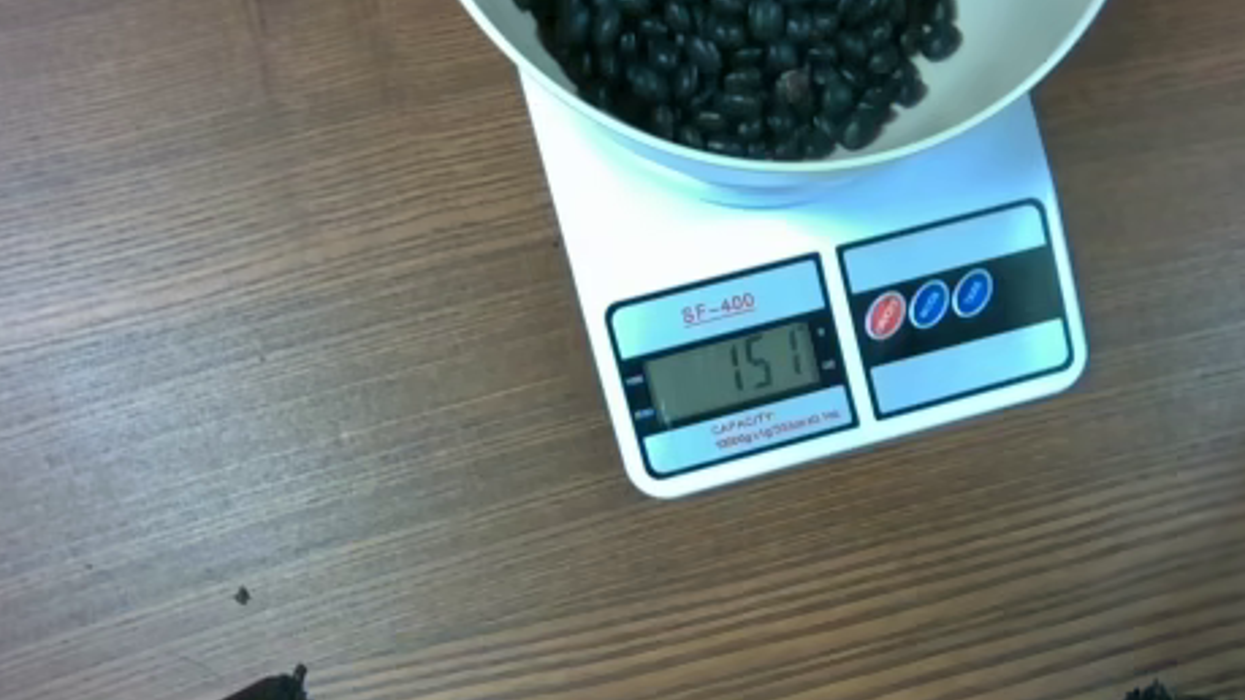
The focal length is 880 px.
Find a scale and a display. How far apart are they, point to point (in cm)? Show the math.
Scale: pixel (812, 326), depth ~ 27.2 cm
Display: pixel (747, 367), depth ~ 27.1 cm
Gap across the image ~ 2.4 cm
Depth gap = 27.2 - 27.1 = 0.1 cm
Straight-line distance = sqrt(gap across the image**2 + depth gap**2) = sqrt(2.4**2 + 0.1**2) = 2.4 cm
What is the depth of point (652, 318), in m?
0.266
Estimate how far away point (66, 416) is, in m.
0.271
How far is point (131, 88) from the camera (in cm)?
27.4
